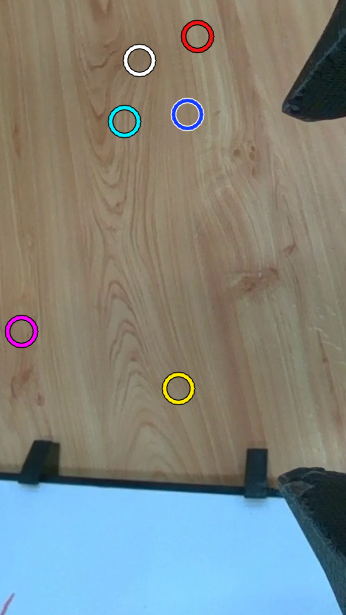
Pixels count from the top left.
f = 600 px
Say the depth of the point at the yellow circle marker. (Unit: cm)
40.6 cm
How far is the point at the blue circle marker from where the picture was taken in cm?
42.9 cm
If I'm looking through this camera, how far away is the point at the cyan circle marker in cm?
44.3 cm
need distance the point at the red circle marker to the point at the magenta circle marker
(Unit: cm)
25.1 cm
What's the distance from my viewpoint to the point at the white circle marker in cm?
44.5 cm
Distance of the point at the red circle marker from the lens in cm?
43.5 cm
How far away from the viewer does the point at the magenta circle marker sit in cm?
44.4 cm
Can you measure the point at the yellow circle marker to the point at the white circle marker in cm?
24.3 cm
